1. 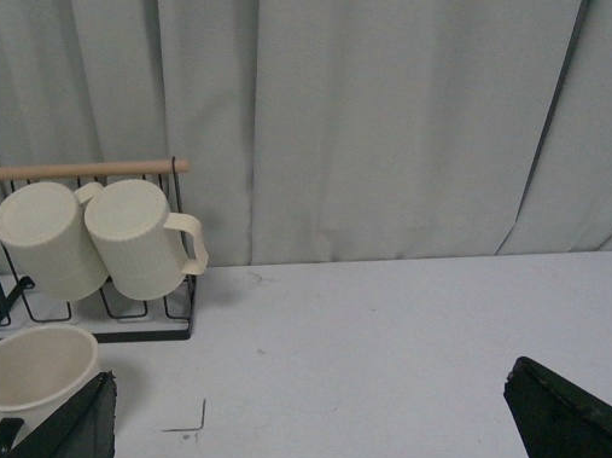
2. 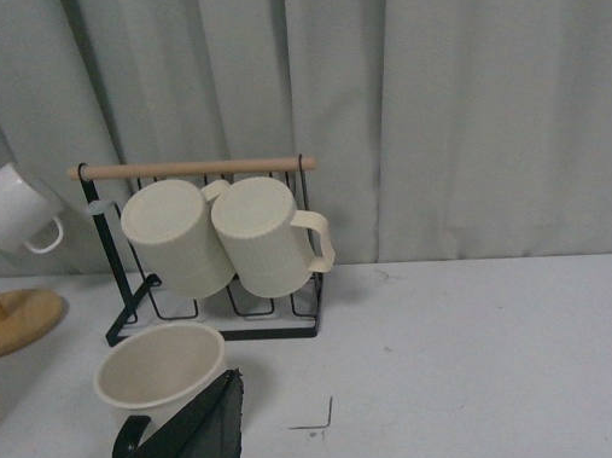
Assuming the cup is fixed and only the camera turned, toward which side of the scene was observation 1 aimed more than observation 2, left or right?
right
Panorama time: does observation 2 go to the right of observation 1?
no
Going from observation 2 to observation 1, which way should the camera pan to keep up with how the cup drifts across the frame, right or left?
left
